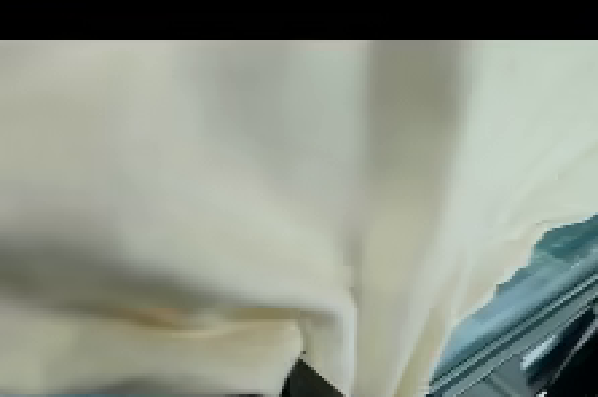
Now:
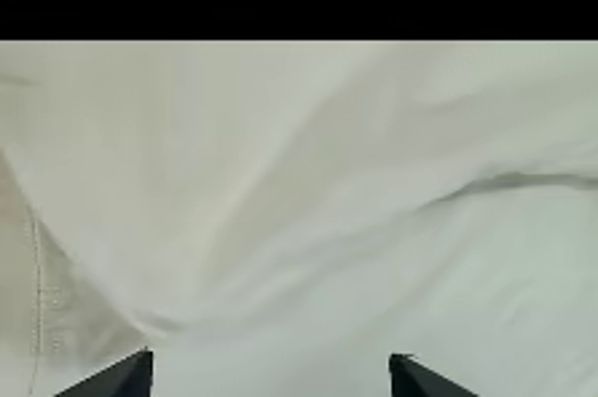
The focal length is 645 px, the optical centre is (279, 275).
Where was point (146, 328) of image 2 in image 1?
out of view
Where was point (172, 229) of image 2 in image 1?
out of view
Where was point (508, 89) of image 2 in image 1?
out of view
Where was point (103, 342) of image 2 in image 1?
out of view
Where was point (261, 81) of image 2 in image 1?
out of view
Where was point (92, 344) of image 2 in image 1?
out of view
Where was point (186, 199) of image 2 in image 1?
out of view
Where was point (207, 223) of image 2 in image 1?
out of view
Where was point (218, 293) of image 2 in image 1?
out of view
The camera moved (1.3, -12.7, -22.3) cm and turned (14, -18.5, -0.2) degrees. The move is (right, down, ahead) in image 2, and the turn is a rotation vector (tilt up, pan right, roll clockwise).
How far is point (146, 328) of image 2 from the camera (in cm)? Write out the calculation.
In image 1: out of view, so can't triangulate
Depth ≈ 26.7 cm
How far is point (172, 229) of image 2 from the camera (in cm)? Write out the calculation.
In image 1: out of view, so can't triangulate
Depth ≈ 25.3 cm
